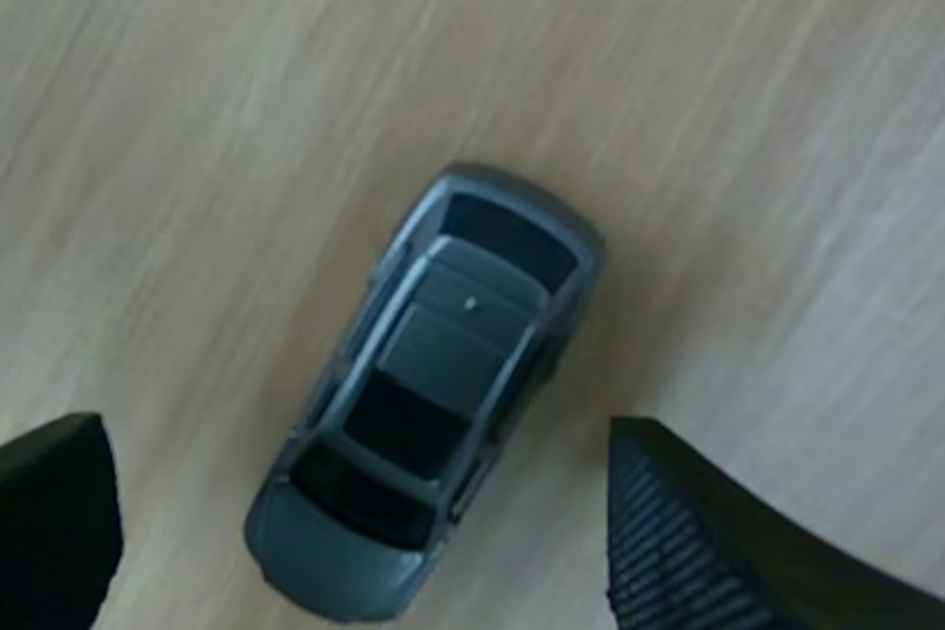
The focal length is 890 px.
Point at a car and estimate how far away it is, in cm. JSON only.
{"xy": [469, 315], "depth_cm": 10.9}
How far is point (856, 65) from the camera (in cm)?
11.8
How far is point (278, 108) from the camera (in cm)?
12.4
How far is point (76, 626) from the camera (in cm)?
10.5
